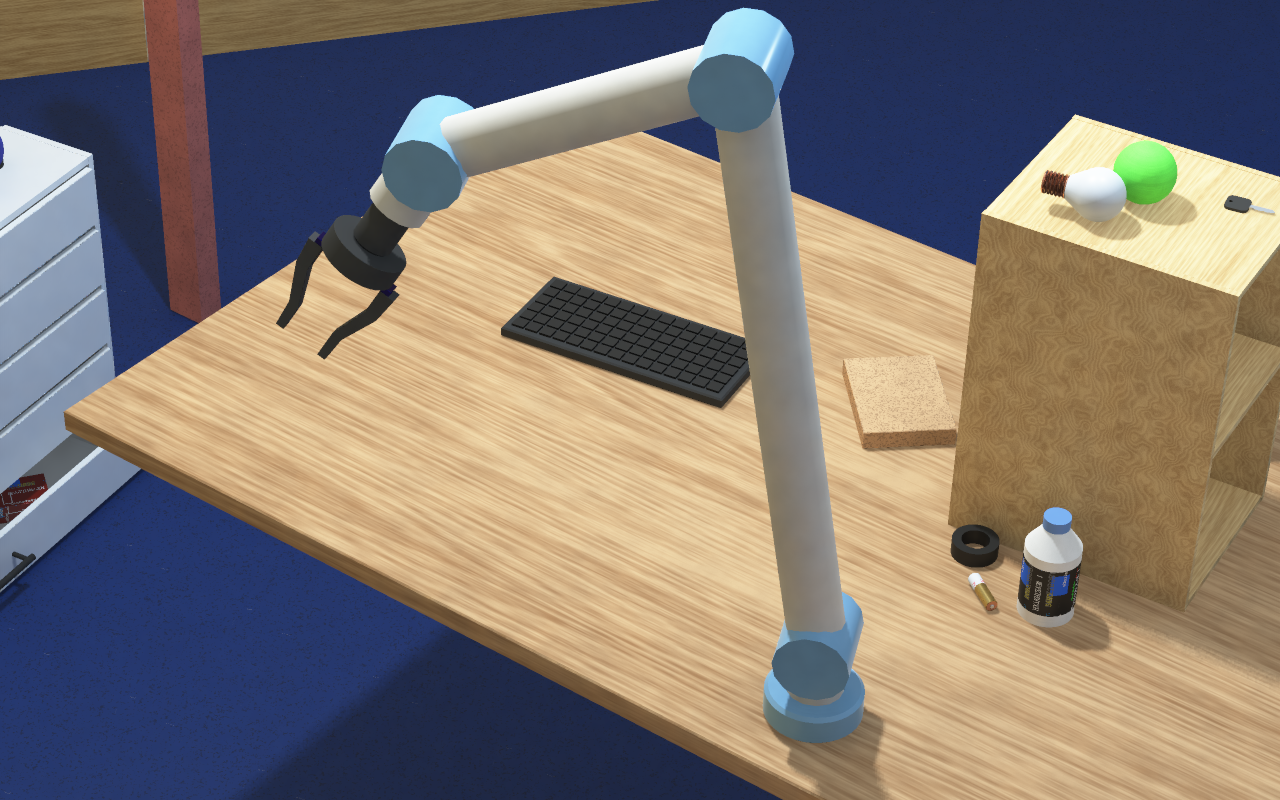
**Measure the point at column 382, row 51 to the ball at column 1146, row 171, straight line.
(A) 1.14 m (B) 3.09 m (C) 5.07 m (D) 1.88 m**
B

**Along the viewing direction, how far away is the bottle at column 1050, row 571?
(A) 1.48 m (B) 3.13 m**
B

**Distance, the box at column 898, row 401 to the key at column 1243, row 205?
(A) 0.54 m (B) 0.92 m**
A

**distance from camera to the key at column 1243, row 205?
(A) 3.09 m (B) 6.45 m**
A

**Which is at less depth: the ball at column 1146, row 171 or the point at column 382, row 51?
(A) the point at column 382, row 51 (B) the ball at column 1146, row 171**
B

